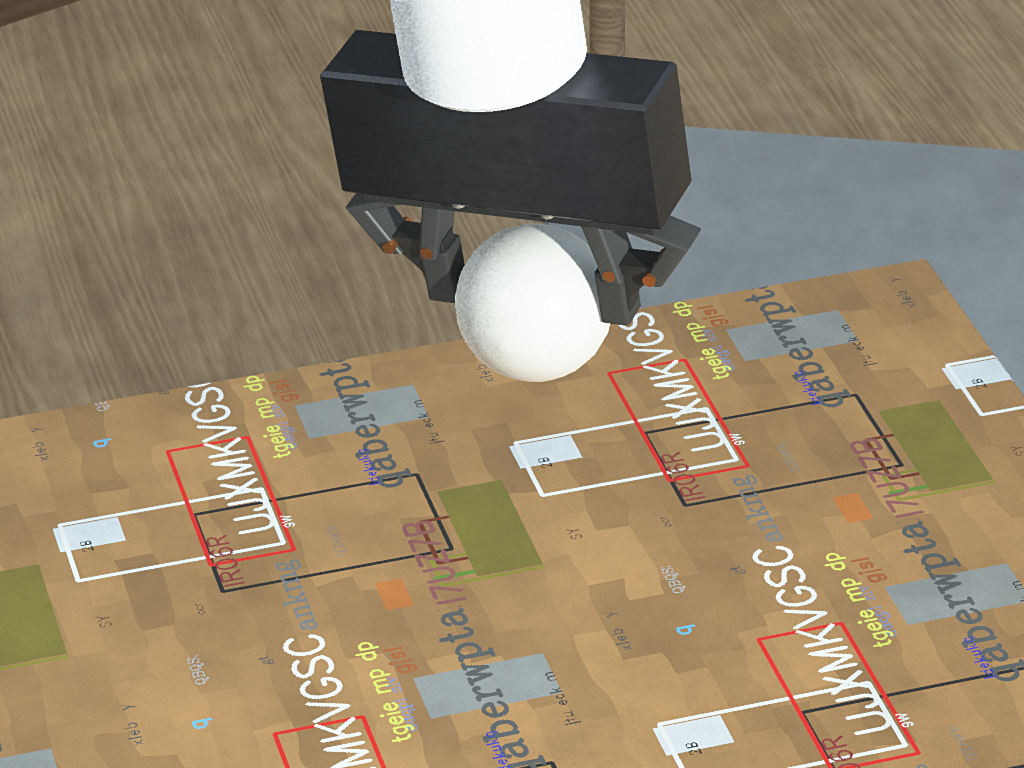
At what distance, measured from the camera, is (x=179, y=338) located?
3.647m

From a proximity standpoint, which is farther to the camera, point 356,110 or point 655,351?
point 655,351

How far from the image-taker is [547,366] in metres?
1.354

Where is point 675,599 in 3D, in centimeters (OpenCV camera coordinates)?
(7.5, 9.9, 175.8)

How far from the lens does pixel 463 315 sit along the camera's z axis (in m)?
1.357

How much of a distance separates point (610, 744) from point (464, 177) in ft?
1.377

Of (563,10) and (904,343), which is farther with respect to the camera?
(904,343)

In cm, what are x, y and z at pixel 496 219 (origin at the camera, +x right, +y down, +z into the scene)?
(-1.5, -16.4, 381.6)

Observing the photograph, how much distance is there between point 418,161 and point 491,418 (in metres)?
0.559

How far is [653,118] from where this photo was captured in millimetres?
1285

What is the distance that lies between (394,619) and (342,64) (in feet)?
1.561

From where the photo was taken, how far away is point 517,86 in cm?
128.0

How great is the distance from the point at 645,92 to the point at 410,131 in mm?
90

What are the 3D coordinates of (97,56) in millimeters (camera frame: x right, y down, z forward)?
(-445, -352, 4101)

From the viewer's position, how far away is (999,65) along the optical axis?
4058 mm

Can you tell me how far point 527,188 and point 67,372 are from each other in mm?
2324

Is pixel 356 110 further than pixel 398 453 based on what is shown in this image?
No

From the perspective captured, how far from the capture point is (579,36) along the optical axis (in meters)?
1.294

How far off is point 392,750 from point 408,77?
18.02 inches

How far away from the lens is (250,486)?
183.6 cm

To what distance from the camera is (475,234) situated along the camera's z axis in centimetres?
379.4
